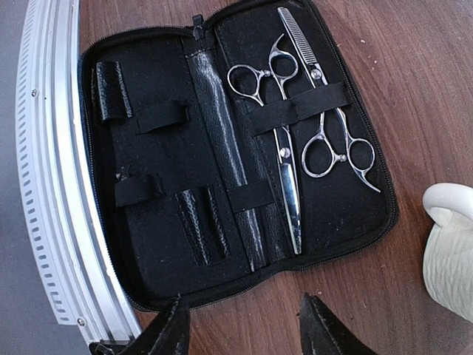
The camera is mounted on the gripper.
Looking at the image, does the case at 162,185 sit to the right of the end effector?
No
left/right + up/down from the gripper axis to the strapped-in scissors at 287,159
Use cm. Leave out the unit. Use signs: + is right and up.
(3.0, 2.9)
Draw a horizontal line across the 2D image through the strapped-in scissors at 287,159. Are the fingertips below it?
Yes
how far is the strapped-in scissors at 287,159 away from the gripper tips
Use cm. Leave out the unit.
10.7
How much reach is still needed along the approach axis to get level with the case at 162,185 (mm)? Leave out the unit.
89
